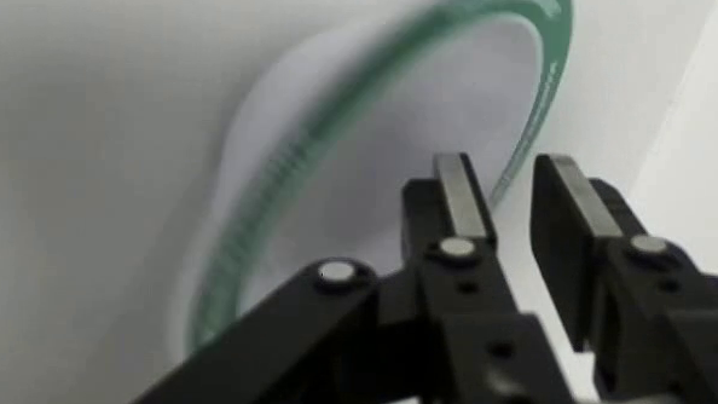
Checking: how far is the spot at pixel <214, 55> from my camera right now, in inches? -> About 9 inches.
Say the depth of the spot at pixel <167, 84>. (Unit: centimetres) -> Estimated at 22 centimetres.
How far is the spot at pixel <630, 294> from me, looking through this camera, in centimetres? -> The spot at pixel <630, 294> sits about 12 centimetres away.
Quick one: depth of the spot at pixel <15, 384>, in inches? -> 9 inches from the camera.
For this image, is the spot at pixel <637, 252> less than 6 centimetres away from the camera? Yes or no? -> No.
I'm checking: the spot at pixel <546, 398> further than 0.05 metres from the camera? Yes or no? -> Yes.
